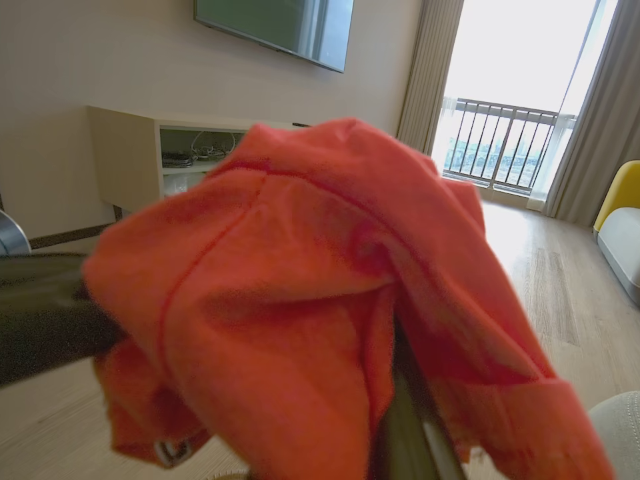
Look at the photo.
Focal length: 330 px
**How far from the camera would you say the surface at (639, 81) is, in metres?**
about 2.50 meters

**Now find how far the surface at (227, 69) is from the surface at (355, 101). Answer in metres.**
about 1.29 meters

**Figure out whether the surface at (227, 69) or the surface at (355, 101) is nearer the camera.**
the surface at (227, 69)

